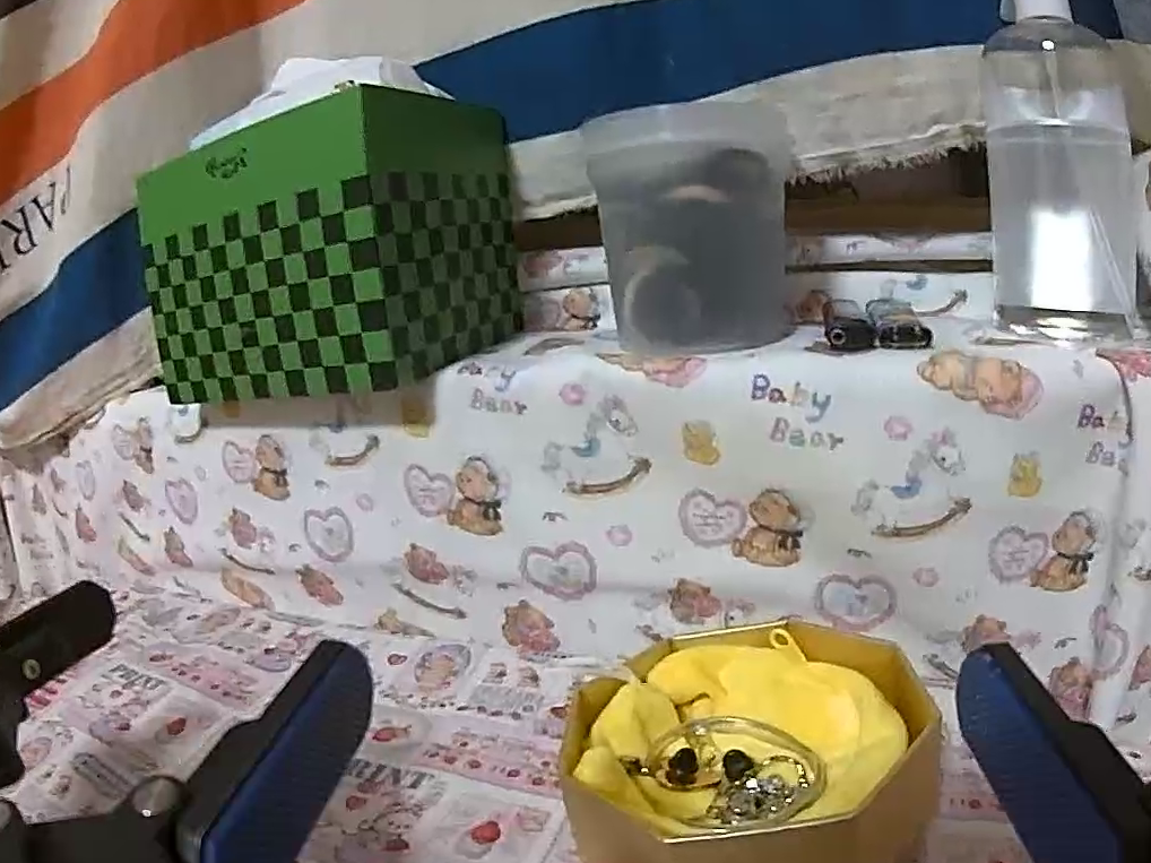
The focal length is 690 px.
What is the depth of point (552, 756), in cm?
25.7
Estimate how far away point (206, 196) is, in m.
0.267
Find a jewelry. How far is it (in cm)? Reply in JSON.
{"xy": [729, 775], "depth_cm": 21.6}
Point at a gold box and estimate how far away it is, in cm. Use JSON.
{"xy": [752, 860], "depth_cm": 15.7}
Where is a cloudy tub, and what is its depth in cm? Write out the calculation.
Location: (690, 232)
Edges: (602, 238), (785, 218)
Apparent size = √((785 − 602)² + (238 − 218)²) = 184 px
Physical size ≈ 8.0 cm
Distance from the camera = focal length × physical size / apparent size = 690 × 8.0 / 184 = 30.0 cm
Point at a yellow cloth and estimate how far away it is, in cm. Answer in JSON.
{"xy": [775, 718], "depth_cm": 23.9}
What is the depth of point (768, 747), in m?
0.230
